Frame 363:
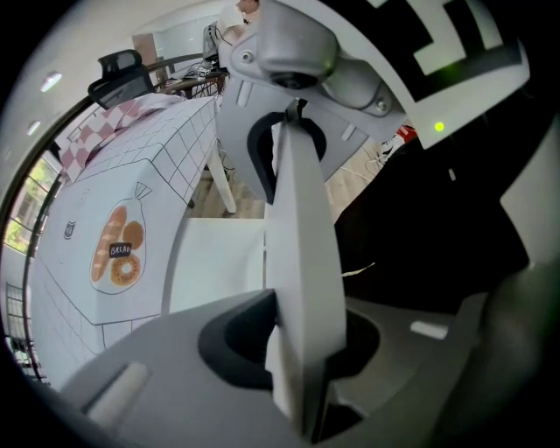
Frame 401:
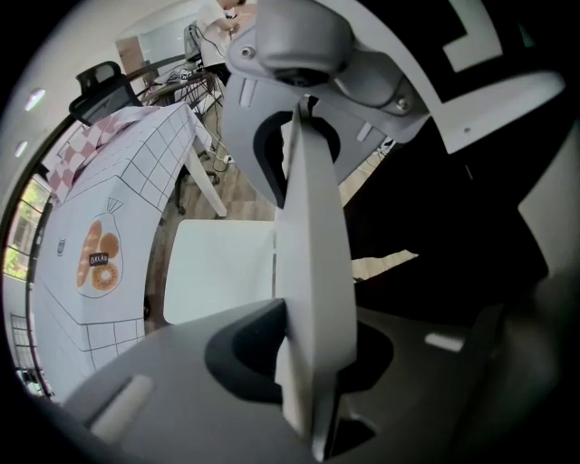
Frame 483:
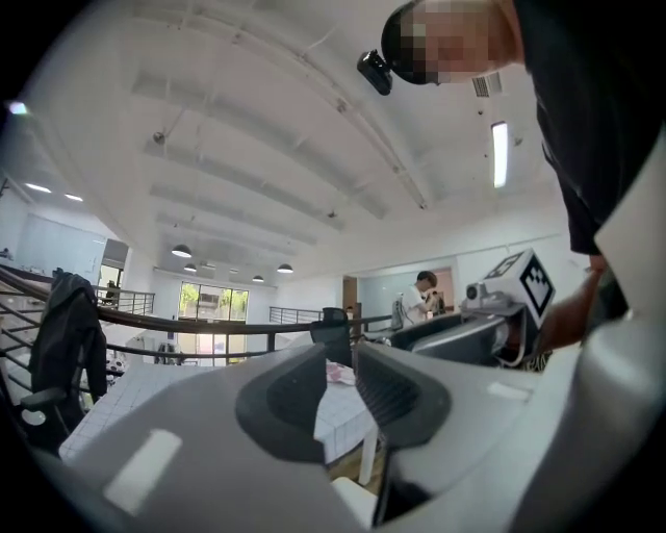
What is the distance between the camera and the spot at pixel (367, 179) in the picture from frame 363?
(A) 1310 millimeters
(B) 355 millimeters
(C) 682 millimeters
(A)
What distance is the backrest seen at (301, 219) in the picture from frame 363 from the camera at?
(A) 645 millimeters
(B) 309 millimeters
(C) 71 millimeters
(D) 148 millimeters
(C)
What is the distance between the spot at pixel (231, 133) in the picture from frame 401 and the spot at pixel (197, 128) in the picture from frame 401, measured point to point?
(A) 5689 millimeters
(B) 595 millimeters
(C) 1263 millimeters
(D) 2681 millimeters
(B)
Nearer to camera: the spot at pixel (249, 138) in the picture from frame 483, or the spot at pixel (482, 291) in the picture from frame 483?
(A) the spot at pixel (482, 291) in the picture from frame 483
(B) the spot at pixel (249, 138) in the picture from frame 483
(A)
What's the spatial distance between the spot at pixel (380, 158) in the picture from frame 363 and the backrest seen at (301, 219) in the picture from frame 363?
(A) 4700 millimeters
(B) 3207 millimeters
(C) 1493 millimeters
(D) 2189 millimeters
(D)
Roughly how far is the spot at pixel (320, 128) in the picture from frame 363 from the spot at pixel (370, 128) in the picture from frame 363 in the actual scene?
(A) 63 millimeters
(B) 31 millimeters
(B)
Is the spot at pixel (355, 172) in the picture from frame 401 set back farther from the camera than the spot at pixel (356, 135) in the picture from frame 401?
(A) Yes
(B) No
(A)
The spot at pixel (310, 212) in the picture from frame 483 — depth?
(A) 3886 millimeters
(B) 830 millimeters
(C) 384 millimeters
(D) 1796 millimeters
(A)
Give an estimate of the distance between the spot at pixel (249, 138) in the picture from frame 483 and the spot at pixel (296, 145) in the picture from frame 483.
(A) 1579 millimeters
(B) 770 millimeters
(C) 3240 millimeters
(B)
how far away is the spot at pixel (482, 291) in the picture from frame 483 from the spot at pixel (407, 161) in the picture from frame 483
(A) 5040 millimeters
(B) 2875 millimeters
(B)
